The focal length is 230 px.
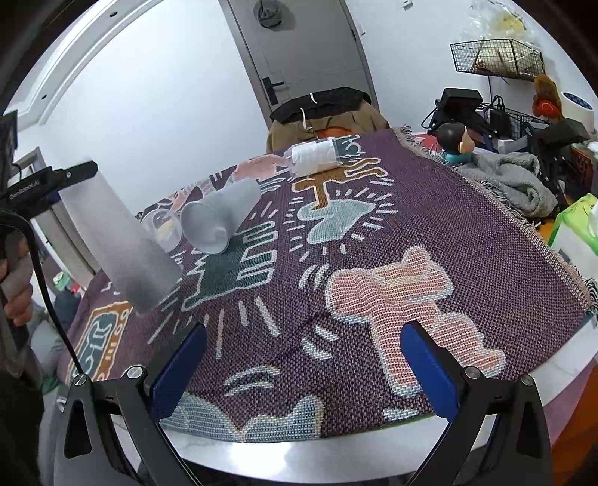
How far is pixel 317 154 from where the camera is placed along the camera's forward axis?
406 mm

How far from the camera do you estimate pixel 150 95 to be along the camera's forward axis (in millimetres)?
1214

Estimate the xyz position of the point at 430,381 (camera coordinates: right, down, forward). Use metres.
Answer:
(0.050, 0.049, 0.071)

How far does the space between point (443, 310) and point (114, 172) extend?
2.553 metres

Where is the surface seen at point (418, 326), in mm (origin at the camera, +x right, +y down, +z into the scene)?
(54, 33, 95)

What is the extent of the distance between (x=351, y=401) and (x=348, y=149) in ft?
1.667

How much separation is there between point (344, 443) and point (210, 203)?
30.0 cm

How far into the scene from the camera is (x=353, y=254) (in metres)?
0.233

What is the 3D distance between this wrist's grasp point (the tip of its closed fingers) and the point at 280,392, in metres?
0.068

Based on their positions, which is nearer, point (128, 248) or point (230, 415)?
point (230, 415)

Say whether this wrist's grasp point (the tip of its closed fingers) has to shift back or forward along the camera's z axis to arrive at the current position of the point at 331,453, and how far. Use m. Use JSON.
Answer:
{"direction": "back", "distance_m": 0.022}

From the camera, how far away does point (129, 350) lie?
8.64 inches

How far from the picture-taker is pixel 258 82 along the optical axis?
51.55 inches

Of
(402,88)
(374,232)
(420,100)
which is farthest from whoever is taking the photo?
(402,88)

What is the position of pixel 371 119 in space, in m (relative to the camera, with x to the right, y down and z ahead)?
(0.306, -0.615, 0.862)

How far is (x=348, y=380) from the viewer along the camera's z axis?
142 mm

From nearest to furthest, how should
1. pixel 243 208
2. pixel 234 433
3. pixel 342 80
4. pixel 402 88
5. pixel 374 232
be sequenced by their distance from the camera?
pixel 234 433 < pixel 374 232 < pixel 243 208 < pixel 402 88 < pixel 342 80

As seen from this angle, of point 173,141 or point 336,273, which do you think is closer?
point 336,273

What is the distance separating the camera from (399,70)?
896 millimetres

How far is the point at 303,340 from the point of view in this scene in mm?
179

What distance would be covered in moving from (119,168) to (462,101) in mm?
2481

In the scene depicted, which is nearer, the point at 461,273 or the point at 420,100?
the point at 461,273

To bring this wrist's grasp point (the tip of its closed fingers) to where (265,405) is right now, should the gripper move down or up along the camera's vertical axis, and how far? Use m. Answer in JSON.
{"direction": "down", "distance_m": 0.071}

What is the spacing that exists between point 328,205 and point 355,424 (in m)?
0.284

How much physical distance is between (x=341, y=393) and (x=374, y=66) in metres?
1.824

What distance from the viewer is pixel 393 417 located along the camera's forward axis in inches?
4.29

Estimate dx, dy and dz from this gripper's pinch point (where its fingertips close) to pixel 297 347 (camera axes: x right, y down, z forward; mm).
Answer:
(-5, 36, 45)
